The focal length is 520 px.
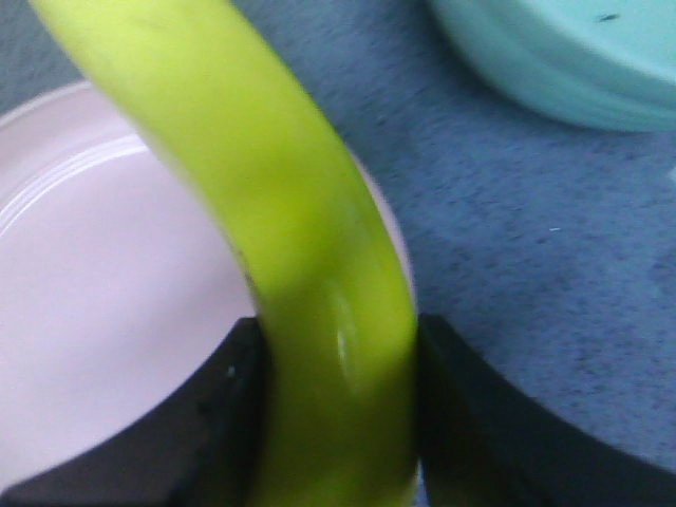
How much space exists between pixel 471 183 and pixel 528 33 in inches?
3.43

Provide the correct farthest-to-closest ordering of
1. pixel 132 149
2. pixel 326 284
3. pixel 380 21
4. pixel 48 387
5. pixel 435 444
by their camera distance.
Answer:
1. pixel 380 21
2. pixel 132 149
3. pixel 48 387
4. pixel 326 284
5. pixel 435 444

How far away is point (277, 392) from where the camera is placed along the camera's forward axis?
8.0 cm

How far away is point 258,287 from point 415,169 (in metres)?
0.148

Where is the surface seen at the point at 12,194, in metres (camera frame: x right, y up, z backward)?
(-0.131, 0.015, -0.211)

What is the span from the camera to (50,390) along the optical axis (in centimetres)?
19.9

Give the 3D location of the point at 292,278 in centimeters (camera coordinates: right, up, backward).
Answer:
(-0.9, -0.8, -9.6)

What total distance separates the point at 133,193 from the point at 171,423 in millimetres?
163

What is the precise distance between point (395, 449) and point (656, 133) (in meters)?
0.240

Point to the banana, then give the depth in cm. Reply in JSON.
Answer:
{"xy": [284, 232], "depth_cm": 9.6}

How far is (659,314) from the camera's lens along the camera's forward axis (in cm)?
22.5

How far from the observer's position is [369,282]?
9.7 cm

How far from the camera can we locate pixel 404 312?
102 millimetres

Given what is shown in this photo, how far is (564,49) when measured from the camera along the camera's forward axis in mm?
148

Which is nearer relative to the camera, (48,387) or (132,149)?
(48,387)

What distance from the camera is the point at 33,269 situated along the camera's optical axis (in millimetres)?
208

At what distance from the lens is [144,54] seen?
0.096 m

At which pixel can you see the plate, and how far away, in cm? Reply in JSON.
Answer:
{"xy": [95, 316], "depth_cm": 20.6}

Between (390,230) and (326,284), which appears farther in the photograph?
(390,230)
